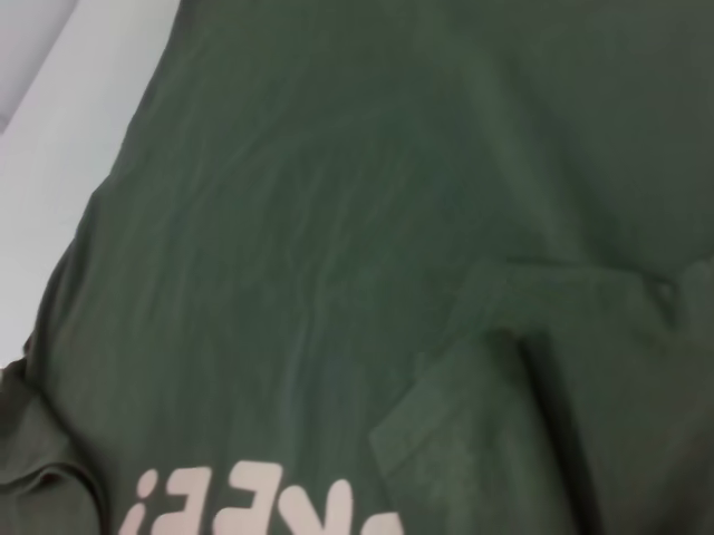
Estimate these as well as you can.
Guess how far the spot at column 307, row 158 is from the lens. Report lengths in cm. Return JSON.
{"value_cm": 39.6}
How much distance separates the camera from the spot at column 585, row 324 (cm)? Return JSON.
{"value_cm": 23.4}
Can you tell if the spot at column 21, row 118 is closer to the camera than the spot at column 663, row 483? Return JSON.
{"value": false}
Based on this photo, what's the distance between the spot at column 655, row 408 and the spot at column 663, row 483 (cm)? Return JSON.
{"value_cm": 2.2}
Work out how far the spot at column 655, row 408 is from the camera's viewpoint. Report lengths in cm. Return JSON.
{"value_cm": 20.6}
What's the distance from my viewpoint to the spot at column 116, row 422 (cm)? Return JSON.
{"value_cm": 36.7}
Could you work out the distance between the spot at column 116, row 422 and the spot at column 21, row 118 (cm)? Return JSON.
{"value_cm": 58.0}
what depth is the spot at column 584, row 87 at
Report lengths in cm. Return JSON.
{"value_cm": 29.7}
